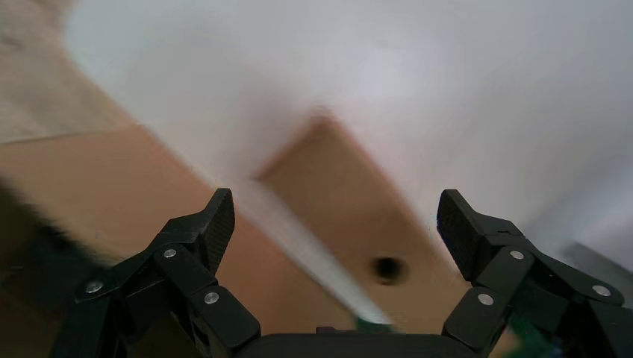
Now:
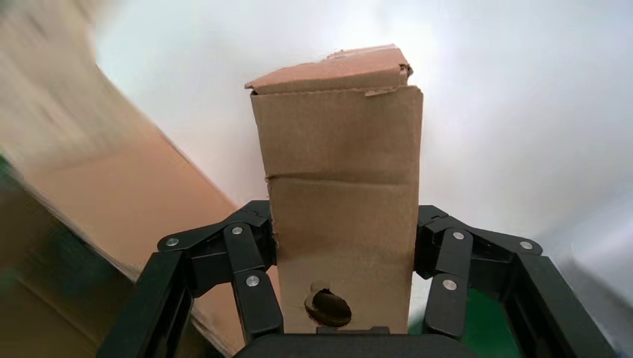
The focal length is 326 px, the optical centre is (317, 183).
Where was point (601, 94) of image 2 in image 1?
[565, 34]
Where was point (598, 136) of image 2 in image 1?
[568, 78]
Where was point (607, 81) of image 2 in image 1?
[569, 20]
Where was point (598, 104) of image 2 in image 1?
[564, 44]
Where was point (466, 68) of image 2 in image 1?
[426, 19]
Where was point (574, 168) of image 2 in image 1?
[550, 115]
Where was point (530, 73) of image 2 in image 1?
[492, 19]
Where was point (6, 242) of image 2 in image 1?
out of view
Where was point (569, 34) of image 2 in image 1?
out of view
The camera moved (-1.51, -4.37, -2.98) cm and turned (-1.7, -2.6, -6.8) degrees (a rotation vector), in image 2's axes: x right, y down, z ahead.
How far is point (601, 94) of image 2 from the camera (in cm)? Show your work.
Same point in image 1: (565, 34)
Lens distortion: small
Without the rotation = (565, 34) rotated by (1.7, 2.6, 6.8) degrees = (610, 49)
Parallax in y = 49 − 94 = -45 px
Pixels from centre = 49 − 183 = -134 px
Depth = (focal length × move down − pixels from centre × move ahead) / parallax = (326 × (-4.37) − (-134) × (-2.98)) / (-45) = (-1424.62 − 399.32) / (-45) = -1823.94 / (-45) = 40.5 cm
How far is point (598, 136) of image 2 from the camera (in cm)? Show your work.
Same point in image 1: (568, 78)
Lens distortion: small
Without the rotation = (568, 78) rotated by (1.7, 2.6, 6.8) degrees = (607, 96)
Parallax in y = 96 − 136 = -40 px
Pixels from centre = 96 − 183 = -87 px
Depth = (focal length × move down − pixels from centre × move ahead) / parallax = (326 × (-4.37) − (-87) × (-2.98)) / (-40) = (-1424.62 − 259.26) / (-40) = -1683.88 / (-40) = 42.1 cm
